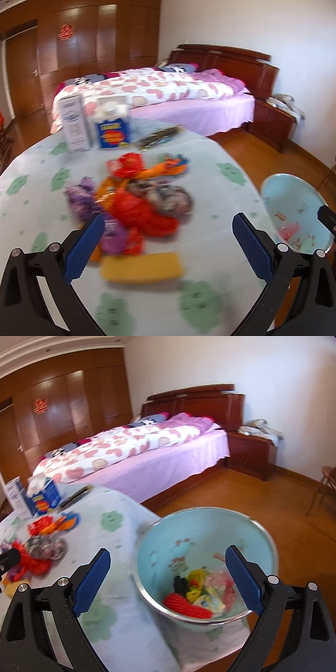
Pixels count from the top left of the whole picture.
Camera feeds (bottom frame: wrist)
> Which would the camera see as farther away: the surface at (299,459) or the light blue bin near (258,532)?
surface at (299,459)
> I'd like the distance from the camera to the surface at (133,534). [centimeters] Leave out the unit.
27.1
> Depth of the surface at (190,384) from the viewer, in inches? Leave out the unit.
78.1
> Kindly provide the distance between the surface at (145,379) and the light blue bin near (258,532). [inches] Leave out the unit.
141.8
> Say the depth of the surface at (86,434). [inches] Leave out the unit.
114.5
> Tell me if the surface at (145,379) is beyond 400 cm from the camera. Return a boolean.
False
